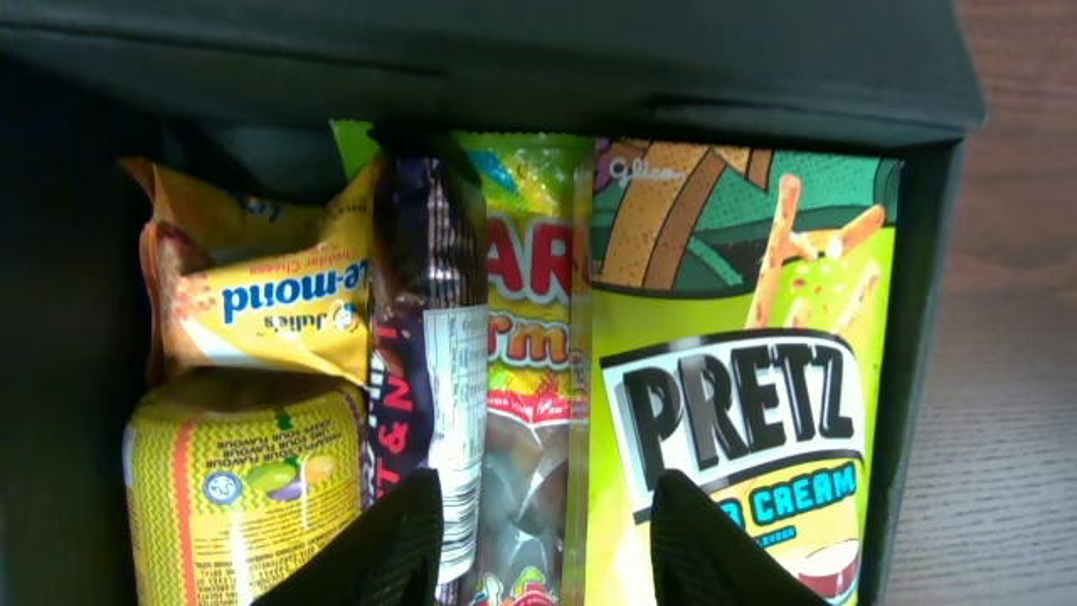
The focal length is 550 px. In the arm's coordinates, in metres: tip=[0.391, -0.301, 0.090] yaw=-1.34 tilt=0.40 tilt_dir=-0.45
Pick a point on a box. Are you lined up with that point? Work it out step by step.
Box: at (147, 76)
Spot straight below the gripper: (491, 406)
Error right in the picture ≈ -0.070 m
Error up in the picture ≈ 0.076 m
Picture right, in the arm's axes = (cos(yaw), sin(yaw)) = (cos(-1.34), sin(-1.34)) = (0.229, -0.973)
Picture up, in the arm's axes = (-sin(yaw), cos(yaw)) = (0.973, 0.229)
Move = error right × picture right + error up × picture up = -0.070 × (0.229, -0.973) + 0.076 × (0.973, 0.229) = (0.058, 0.086) m
New position = tip + move = (0.391, -0.301) + (0.058, 0.086) = (0.449, -0.215) m
Length of the move = √(0.058² + 0.086²) = 0.104 m
Lined up (within 0.02 m)? 0.104 ≥ 0.02, so no
